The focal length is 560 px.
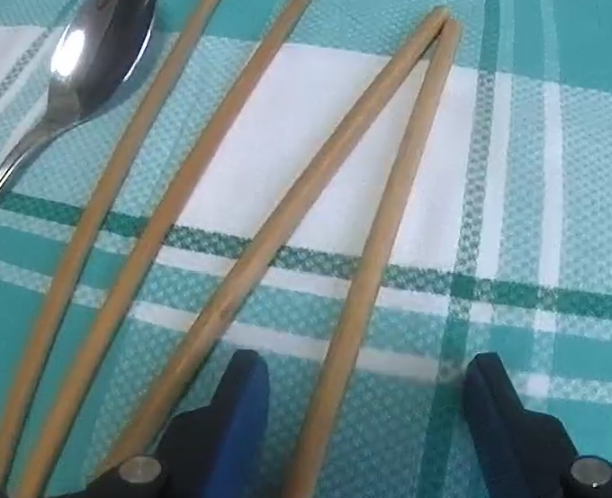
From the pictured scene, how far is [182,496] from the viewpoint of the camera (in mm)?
74

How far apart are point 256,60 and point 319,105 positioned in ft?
0.095

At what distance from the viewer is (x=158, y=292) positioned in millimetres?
141

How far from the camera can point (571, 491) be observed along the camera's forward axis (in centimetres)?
6.8

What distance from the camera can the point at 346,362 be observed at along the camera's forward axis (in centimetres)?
12.8

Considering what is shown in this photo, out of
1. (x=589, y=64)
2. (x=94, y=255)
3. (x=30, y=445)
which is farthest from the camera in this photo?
(x=589, y=64)

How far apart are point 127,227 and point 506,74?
0.421ft

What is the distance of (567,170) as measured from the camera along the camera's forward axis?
0.487ft

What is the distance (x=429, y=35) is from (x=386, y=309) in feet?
0.329

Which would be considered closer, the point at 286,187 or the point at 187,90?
the point at 286,187

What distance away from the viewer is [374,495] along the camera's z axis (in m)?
0.114

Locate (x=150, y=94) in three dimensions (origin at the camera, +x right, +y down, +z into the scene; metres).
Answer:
(-0.051, -0.049, 0.170)

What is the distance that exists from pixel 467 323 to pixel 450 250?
2.0 centimetres

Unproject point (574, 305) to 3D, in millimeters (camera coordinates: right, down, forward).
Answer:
(68, 15, 129)

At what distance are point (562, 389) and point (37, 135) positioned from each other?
0.175 meters

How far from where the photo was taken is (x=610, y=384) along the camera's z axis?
119 millimetres

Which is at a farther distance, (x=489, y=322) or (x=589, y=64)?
(x=589, y=64)

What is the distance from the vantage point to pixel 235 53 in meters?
0.181

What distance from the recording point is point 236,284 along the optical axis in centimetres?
13.9

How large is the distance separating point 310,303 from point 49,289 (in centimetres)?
7.2

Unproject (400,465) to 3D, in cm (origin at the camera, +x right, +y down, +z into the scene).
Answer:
(2.0, 4.9, 11.7)

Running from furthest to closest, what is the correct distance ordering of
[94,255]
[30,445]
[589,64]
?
[589,64], [94,255], [30,445]

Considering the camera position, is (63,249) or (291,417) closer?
(291,417)
